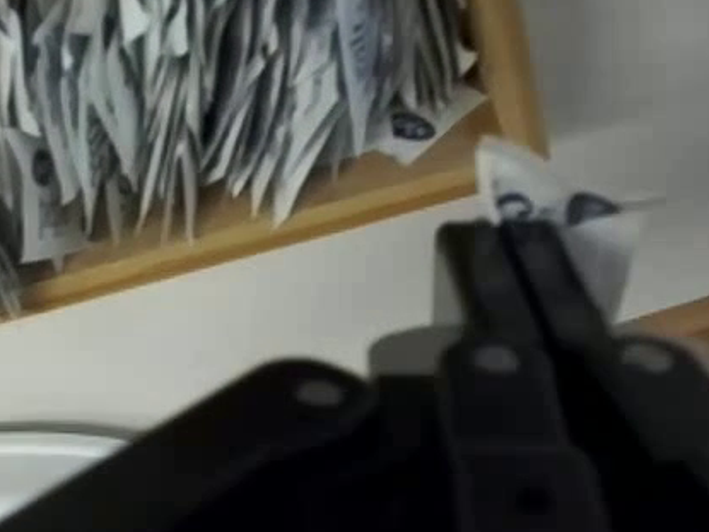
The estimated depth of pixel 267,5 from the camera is 226 mm.
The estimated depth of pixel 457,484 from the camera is 102 mm.
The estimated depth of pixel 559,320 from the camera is 145 mm.
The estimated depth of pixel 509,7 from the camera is 232 mm.
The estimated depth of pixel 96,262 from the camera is 257 mm.
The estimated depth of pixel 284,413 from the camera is 118 mm.
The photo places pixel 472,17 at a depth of 241 mm.
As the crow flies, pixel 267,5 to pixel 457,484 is 142 mm.
